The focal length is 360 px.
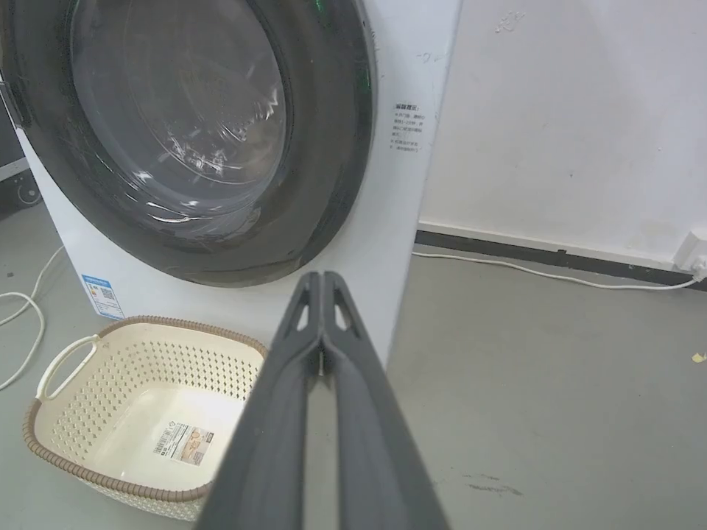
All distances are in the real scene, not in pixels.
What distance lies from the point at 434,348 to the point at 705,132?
28.62 inches

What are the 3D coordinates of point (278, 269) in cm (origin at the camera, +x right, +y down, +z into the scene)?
(-9.8, 0.6, 45.7)

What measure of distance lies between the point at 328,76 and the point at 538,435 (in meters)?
0.643

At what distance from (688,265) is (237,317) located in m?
1.062

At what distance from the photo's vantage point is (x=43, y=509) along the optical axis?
0.447m

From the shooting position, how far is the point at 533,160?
88.1cm

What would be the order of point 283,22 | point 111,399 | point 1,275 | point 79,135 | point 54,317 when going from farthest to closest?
point 1,275 → point 54,317 → point 111,399 → point 79,135 → point 283,22

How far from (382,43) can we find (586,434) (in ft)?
2.240

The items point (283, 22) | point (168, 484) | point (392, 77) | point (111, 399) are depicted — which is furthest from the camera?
point (111, 399)

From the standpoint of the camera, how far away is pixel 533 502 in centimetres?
54.4

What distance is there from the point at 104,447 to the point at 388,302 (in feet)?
1.638

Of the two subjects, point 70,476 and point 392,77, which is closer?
point 392,77

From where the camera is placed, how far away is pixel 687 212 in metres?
0.890

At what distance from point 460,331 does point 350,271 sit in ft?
1.375

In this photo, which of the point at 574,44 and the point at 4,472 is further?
the point at 574,44

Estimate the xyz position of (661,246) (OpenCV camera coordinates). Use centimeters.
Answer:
(75.6, -4.6, 94.4)

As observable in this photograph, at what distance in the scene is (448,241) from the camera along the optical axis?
3.409 feet

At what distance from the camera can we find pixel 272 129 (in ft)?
1.419

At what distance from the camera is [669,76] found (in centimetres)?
74.8

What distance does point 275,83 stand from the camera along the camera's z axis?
15.39 inches

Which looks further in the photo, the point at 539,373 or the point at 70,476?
the point at 539,373

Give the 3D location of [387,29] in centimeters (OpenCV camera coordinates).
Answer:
(3.0, -21.3, 32.6)

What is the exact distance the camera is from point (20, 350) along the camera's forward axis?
2.139 feet
